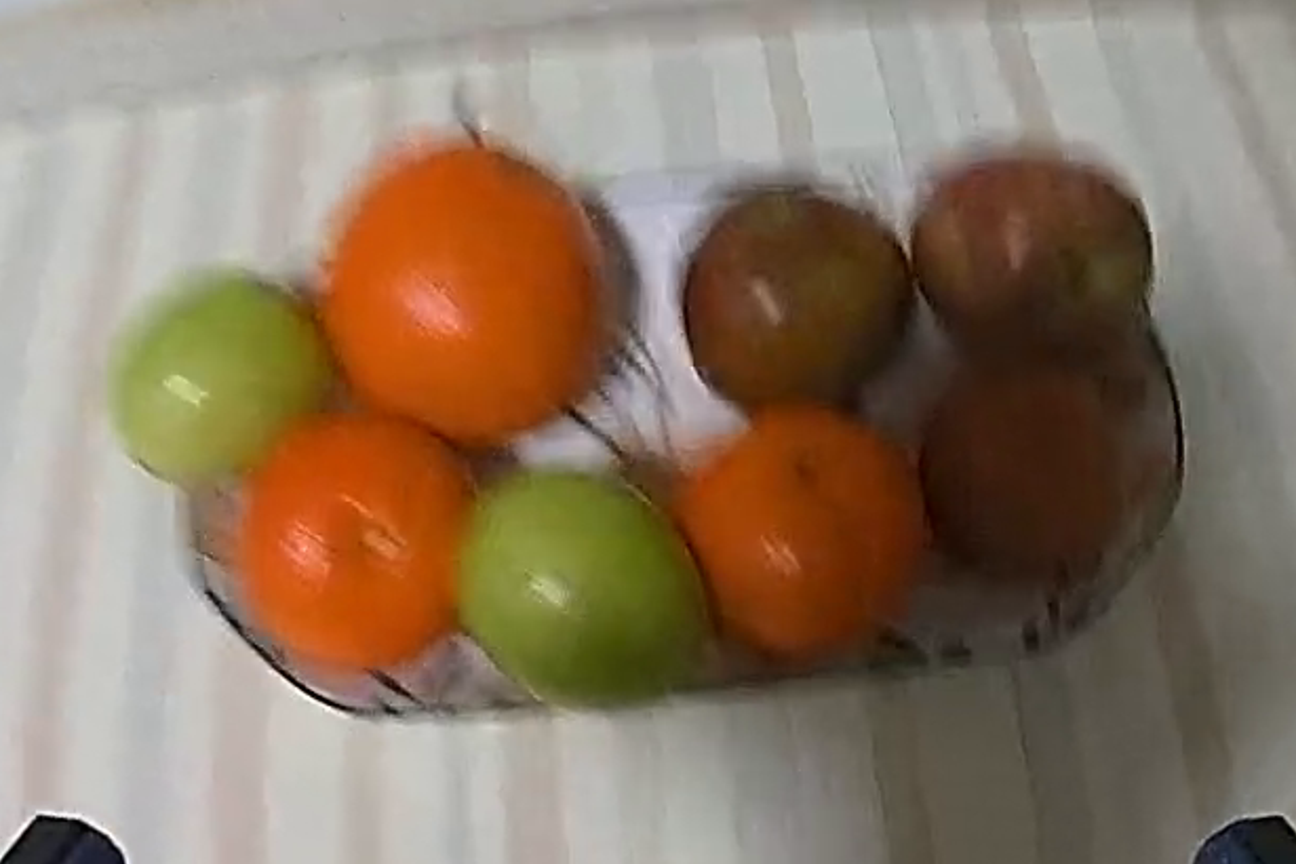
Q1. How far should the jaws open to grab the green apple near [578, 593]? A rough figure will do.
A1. 2 in.

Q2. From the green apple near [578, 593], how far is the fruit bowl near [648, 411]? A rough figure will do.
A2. 4 in.

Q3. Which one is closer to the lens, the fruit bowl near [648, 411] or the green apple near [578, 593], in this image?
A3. The green apple.

